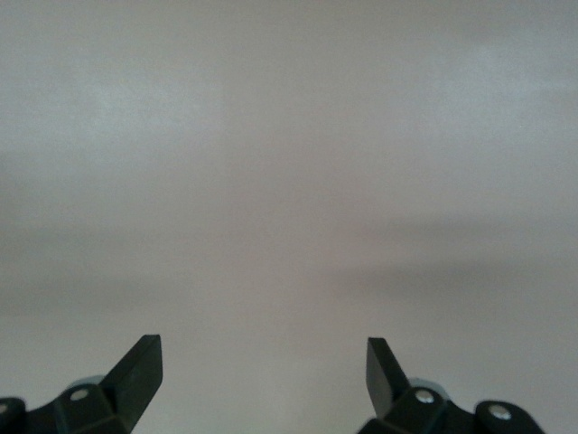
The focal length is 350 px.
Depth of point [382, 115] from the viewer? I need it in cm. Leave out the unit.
49.8
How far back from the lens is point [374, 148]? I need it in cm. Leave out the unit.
50.6
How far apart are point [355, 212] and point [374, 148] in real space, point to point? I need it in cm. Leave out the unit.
9.6
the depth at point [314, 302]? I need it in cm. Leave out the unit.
54.8
